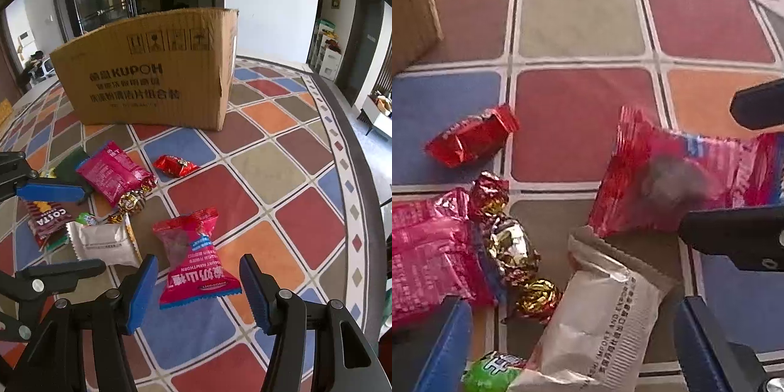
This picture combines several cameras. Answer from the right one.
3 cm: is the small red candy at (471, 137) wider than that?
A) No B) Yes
A) No
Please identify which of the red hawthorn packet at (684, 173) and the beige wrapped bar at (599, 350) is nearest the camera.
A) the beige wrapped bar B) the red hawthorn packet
A) the beige wrapped bar
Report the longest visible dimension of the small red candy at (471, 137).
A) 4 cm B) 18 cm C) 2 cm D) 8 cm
A) 4 cm
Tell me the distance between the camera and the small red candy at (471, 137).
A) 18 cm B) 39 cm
A) 18 cm
